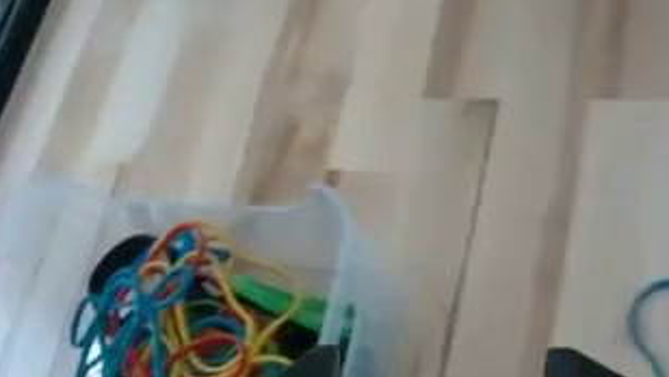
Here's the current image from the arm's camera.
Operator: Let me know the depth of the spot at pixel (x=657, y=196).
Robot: The camera is 300 millimeters from the spot at pixel (x=657, y=196).
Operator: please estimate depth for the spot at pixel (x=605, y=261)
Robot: 297 millimeters or so.
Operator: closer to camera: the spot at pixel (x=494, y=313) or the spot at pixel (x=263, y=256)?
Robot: That's the spot at pixel (x=494, y=313).
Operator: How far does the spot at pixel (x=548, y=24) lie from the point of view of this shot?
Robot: About 362 millimeters.
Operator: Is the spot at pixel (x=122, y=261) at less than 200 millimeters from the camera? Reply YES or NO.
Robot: NO
